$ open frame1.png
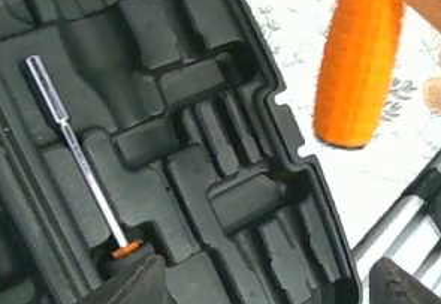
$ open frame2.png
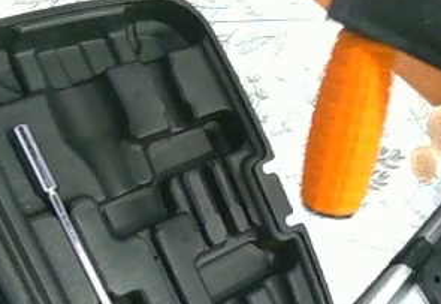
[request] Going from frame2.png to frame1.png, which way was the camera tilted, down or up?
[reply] down
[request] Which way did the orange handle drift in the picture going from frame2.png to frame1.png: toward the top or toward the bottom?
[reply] toward the top
